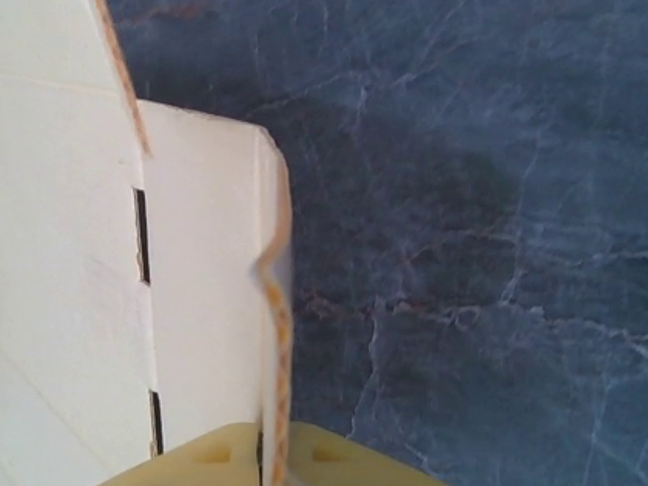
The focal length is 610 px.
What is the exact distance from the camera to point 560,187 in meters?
0.14

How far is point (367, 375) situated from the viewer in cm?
16.2

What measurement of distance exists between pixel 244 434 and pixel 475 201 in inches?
3.54

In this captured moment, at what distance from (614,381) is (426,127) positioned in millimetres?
74

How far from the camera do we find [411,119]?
0.16m

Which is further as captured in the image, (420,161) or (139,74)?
(139,74)

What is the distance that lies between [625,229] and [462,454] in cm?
6.5

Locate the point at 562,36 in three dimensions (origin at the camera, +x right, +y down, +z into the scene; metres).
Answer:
(0.056, -0.049, 0.144)

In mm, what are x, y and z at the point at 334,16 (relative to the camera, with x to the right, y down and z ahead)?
(3, -65, 172)

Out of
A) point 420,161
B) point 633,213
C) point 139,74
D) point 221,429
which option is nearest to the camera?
point 221,429

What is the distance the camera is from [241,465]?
77 millimetres

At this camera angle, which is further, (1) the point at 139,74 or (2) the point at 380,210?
(1) the point at 139,74

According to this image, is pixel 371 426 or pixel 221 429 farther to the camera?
pixel 371 426

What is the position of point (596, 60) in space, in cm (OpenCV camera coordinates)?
(6.2, -4.2, 14.1)

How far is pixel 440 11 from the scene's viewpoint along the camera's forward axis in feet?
0.52

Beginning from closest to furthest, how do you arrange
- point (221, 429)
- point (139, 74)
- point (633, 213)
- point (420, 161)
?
point (221, 429) < point (633, 213) < point (420, 161) < point (139, 74)

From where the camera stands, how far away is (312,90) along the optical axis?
0.17 metres

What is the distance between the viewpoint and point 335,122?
0.17m

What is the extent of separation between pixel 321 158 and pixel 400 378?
0.06 metres

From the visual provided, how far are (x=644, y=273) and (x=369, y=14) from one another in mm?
95

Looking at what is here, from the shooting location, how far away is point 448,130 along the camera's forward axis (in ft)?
0.51

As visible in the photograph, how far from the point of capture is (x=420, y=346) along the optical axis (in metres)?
0.16

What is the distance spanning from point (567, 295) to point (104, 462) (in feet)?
0.42
